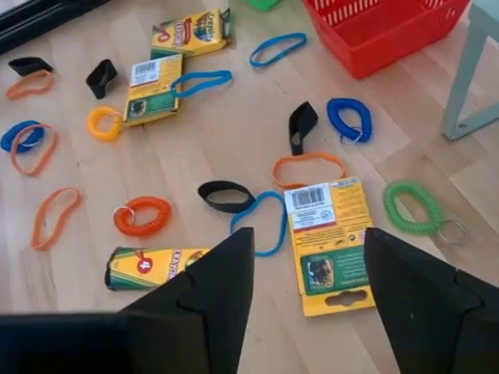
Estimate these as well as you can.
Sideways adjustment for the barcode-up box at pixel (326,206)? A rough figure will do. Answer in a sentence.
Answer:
It comes to 3 cm to the right.
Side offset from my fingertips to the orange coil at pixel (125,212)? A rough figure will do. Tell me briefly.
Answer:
About 17 cm to the left.
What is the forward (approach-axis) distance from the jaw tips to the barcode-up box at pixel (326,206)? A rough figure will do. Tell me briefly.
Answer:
18 cm ahead.
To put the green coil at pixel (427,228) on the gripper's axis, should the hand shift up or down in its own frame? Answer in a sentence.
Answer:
Move the gripper down.
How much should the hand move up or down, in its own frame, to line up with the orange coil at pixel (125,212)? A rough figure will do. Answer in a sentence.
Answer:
Shift 9 cm down.
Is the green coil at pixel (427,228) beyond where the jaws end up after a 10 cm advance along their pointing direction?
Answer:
Yes
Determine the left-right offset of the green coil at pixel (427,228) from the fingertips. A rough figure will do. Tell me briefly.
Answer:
Estimate: 11 cm to the right.
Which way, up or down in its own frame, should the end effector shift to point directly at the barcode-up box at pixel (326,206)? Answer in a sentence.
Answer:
It's down in the gripper's frame.
